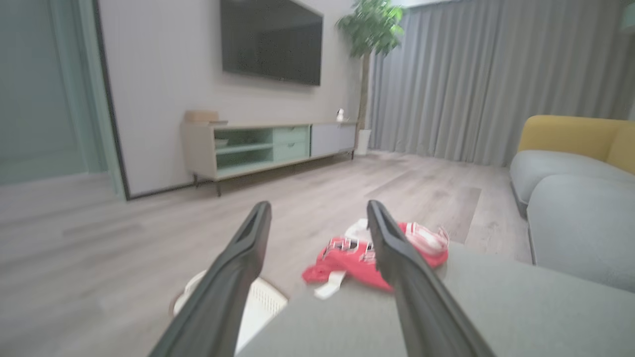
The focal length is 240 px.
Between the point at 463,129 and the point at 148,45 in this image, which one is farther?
the point at 463,129

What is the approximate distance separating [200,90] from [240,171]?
2.301ft

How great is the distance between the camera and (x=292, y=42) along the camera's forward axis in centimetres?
229.1

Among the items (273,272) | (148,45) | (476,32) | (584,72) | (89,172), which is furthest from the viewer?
(476,32)

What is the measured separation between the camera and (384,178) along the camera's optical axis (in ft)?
7.83

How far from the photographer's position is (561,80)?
8.699 feet

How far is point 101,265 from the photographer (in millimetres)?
983

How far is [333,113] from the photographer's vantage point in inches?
127.32

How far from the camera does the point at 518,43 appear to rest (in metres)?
2.81

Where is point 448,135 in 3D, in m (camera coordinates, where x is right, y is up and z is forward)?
(1.876, 0.780, 3.466)

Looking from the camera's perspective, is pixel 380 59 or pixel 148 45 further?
pixel 380 59

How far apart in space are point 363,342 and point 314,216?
121.3 centimetres

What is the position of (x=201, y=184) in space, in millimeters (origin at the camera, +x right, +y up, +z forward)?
(-982, 42, 2030)

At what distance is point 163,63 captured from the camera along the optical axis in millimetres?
1608

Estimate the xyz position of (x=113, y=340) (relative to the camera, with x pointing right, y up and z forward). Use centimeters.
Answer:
(-58.8, -43.4, 66.3)

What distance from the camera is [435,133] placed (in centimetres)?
356.5

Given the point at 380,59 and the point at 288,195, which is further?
the point at 380,59

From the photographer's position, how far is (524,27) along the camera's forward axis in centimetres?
274.8

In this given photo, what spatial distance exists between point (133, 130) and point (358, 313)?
186.5cm

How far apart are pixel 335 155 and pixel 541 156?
2.25 metres

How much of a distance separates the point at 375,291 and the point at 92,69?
200.3 cm

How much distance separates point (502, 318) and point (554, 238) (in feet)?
2.29

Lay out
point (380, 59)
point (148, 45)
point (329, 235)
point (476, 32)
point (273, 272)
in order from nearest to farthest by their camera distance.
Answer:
point (273, 272)
point (329, 235)
point (148, 45)
point (476, 32)
point (380, 59)
